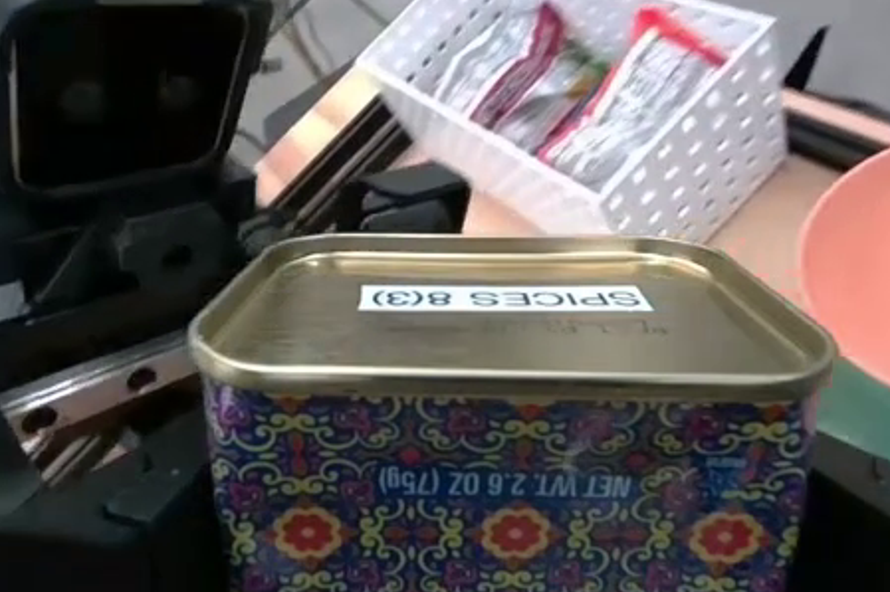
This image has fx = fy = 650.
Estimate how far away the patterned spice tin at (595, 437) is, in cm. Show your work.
Actual size ≈ 5.9 cm
Opposite edges: (211, 437), (809, 437)
Apparent size = 809 - 211 = 598 px
Depth = focal length * actual size / apparent size = 650 * 5.9 / 598 = 6.4 cm
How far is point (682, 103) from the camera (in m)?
0.415
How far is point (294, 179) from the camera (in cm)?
68.5
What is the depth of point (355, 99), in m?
0.726
